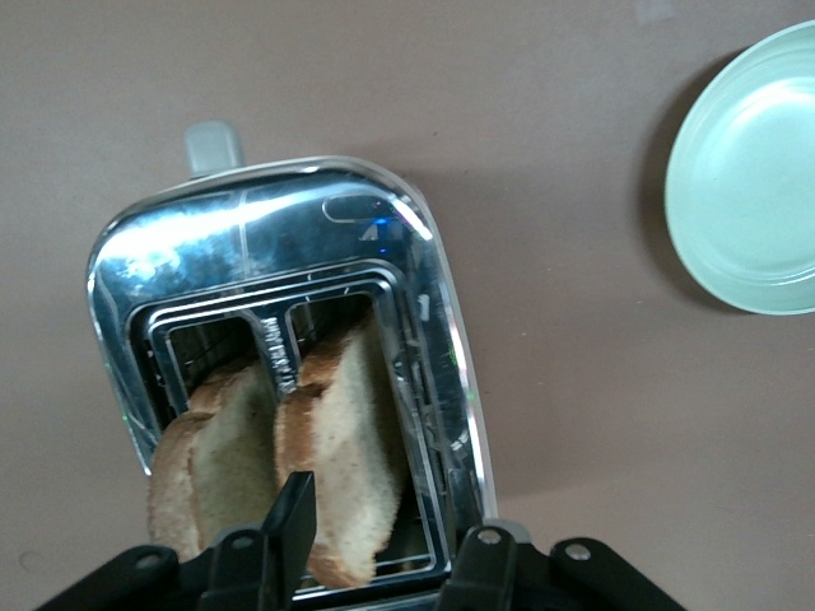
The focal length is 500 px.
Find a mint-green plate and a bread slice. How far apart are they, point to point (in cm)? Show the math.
Mint-green plate: at (740, 183), depth: about 35.6 cm
Bread slice: at (338, 432), depth: about 19.7 cm
Offset across the image: about 30.3 cm
Depth offset = 35.6 - 19.7 = 15.9 cm
Total distance = sqrt(offset across the image^2 + depth offset^2) = sqrt(30.3^2 + 15.9^2) = 34.2 cm
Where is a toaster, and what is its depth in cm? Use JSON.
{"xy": [256, 257], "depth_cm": 19.3}
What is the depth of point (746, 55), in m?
0.323
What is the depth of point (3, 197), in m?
0.364
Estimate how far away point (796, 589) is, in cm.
46.1
